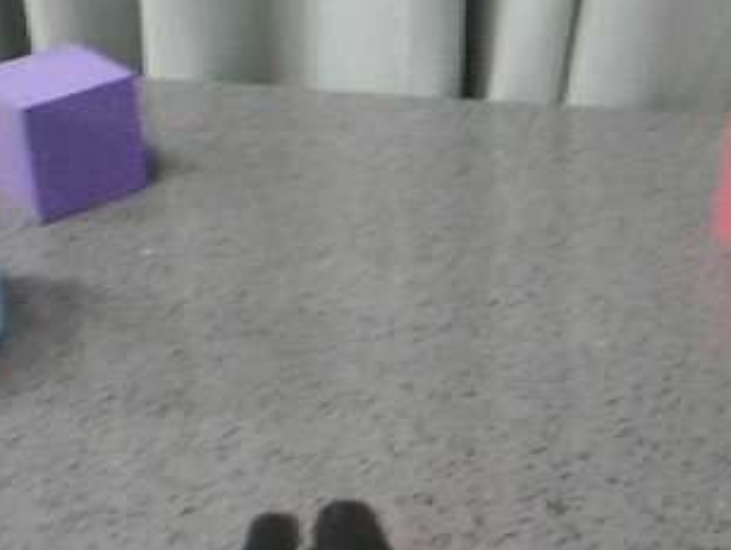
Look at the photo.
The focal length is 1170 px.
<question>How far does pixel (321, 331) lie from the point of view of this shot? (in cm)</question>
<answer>47.5 centimeters</answer>
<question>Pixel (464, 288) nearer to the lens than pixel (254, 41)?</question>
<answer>Yes</answer>
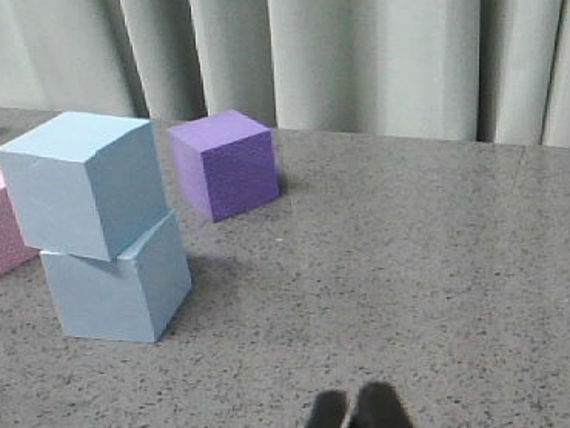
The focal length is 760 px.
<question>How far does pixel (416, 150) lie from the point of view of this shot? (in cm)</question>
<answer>66.6 centimeters</answer>
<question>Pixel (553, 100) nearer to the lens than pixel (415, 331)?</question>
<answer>No</answer>
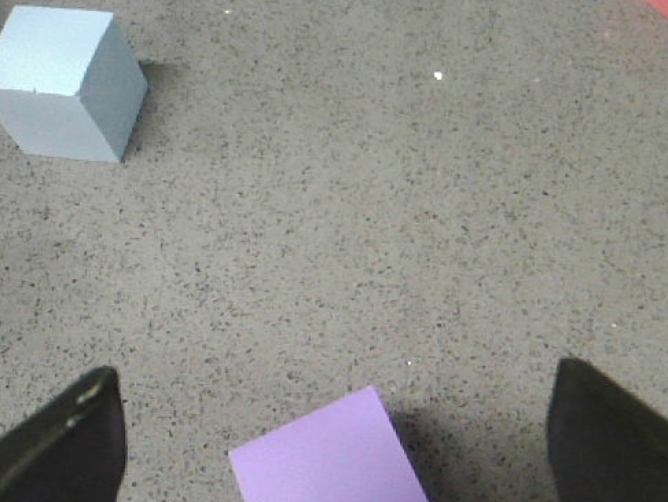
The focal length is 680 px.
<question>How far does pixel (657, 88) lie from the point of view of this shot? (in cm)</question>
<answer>39.8 centimeters</answer>
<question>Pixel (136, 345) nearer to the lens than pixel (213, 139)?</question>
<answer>Yes</answer>
